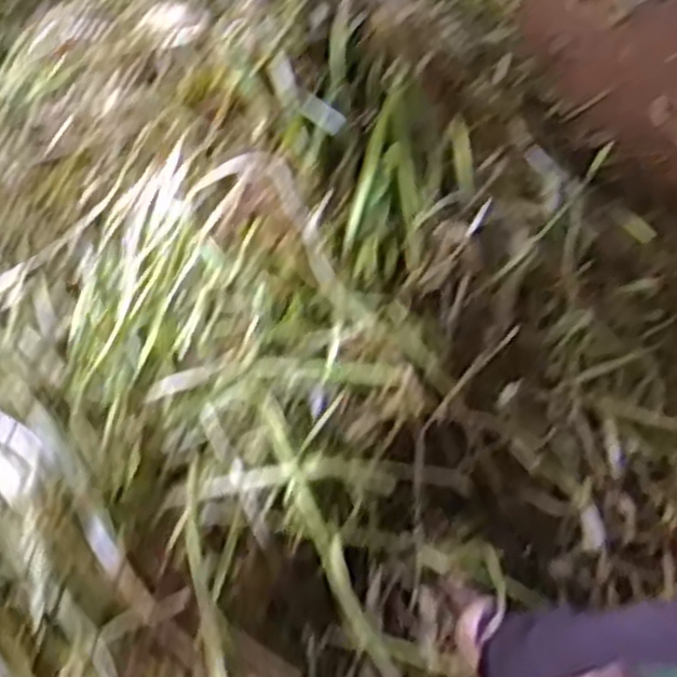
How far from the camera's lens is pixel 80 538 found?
699 mm

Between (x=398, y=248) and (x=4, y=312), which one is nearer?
(x=398, y=248)

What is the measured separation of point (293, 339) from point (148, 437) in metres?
0.16

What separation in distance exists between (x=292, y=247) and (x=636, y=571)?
0.44 meters

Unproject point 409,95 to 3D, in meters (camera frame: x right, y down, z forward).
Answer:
(0.077, -0.267, 0.914)

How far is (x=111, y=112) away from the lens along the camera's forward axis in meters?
0.90

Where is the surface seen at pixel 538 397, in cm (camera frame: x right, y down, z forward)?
(18.9, 5.0, 87.0)

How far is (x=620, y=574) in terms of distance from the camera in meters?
0.88

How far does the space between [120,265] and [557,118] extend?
0.77m

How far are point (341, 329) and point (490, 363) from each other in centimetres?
17.1

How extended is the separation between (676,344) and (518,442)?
1.119 ft

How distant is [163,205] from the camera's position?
34.78 inches

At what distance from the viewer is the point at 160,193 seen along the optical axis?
0.88m

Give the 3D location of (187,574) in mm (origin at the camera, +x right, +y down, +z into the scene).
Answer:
(-124, 182, 721)

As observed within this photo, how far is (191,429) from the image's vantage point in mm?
818

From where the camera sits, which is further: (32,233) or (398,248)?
(32,233)

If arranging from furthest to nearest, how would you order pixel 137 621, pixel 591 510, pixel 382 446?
pixel 591 510 > pixel 382 446 > pixel 137 621

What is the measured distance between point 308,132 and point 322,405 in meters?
0.28

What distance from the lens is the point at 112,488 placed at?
78.3 centimetres

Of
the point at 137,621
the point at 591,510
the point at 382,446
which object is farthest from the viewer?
the point at 591,510

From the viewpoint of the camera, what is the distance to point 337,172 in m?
0.82

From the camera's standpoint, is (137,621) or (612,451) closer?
(137,621)

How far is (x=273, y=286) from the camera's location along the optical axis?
2.716ft
